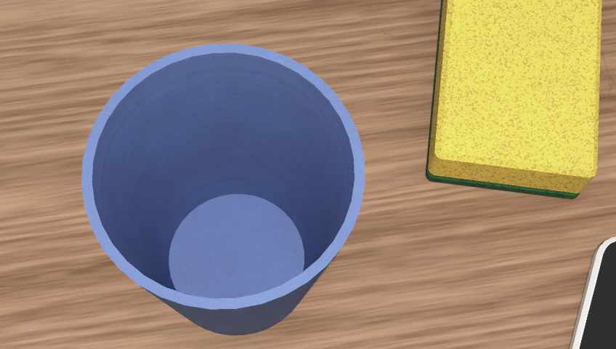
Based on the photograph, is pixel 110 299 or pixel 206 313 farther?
pixel 110 299

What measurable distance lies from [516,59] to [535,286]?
0.09m

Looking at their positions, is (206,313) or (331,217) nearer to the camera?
(206,313)

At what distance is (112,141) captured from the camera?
300 mm

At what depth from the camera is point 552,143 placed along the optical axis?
0.37 meters

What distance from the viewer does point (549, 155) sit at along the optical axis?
368mm

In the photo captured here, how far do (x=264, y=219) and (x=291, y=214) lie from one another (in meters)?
0.01

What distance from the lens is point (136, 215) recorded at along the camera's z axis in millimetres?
332

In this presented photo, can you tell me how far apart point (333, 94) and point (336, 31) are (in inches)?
4.80

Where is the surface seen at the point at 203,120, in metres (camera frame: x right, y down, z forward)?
(-0.034, -0.018, 0.333)

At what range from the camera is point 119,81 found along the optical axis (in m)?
0.40

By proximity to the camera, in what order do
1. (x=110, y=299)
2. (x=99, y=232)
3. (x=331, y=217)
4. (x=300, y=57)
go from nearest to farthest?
(x=99, y=232), (x=331, y=217), (x=110, y=299), (x=300, y=57)

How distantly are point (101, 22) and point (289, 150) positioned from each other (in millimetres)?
118

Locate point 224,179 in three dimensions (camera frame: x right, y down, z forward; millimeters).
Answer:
(-31, 2, 373)

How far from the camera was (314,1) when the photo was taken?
1.372 ft

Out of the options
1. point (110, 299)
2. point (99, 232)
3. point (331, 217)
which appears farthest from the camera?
point (110, 299)

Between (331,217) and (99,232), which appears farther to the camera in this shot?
(331,217)

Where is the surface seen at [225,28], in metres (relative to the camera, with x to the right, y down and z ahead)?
(-0.034, -0.059, 0.413)

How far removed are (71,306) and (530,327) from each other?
0.17 meters

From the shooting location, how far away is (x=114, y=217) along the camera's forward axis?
304 mm

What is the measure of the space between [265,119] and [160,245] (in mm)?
66

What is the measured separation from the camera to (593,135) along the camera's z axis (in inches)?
14.61

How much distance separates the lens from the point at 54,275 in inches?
14.79
